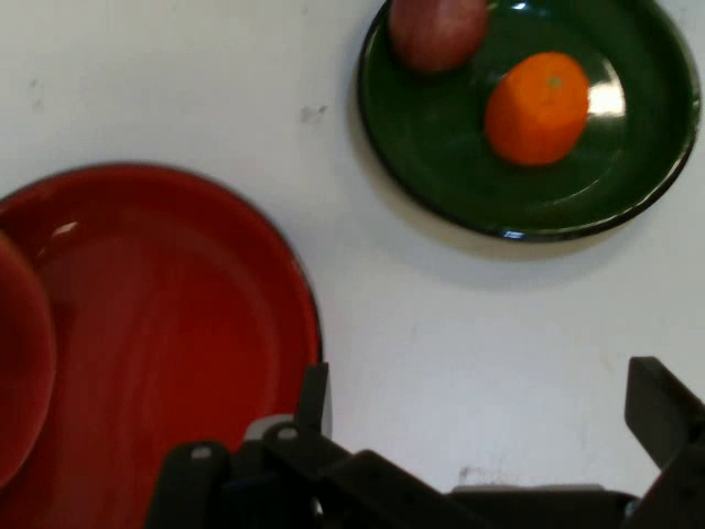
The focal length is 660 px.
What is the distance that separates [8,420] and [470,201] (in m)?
0.305

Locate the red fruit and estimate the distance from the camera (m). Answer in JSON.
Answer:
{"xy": [436, 31], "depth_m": 0.431}

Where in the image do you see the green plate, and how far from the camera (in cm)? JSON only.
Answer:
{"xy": [442, 165], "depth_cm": 45.2}

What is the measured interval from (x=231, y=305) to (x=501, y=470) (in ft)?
0.620

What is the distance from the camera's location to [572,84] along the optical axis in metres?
0.419

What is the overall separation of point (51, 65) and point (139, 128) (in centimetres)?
8.6

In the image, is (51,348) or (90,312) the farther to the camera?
(90,312)

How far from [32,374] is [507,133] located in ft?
1.059

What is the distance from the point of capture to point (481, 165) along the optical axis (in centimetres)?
45.3

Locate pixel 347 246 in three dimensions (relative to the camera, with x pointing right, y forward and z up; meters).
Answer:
(-0.004, 0.436, 0.011)

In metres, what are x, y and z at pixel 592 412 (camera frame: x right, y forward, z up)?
(0.142, 0.399, -0.089)

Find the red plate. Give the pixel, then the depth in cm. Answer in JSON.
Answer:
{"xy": [165, 342], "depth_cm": 41.1}

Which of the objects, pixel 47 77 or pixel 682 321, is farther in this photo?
pixel 47 77

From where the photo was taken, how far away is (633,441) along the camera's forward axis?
0.393 meters

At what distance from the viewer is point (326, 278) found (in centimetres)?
42.8

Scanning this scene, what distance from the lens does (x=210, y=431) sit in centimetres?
39.2

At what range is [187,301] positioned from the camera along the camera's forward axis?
16.52 inches

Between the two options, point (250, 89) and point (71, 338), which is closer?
point (71, 338)

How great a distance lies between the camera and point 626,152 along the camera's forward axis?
0.455m

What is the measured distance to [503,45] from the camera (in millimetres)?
487
